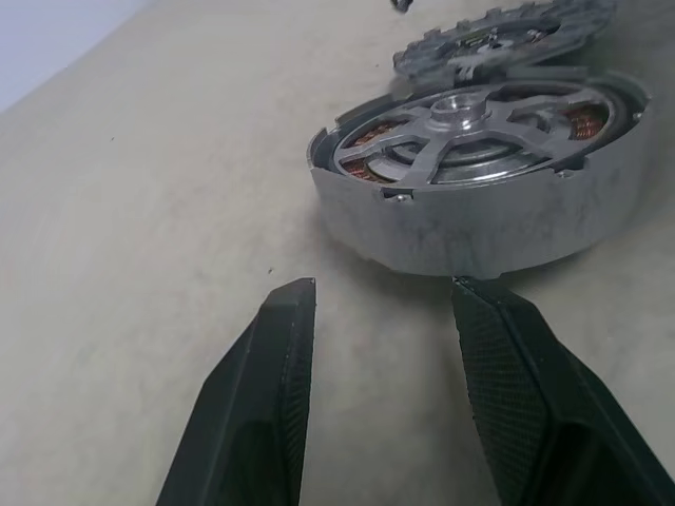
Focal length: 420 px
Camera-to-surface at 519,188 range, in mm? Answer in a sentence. The surface at 519,188 sits about 85 mm away.
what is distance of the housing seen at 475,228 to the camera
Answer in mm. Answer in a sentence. Its depth is about 88 mm.
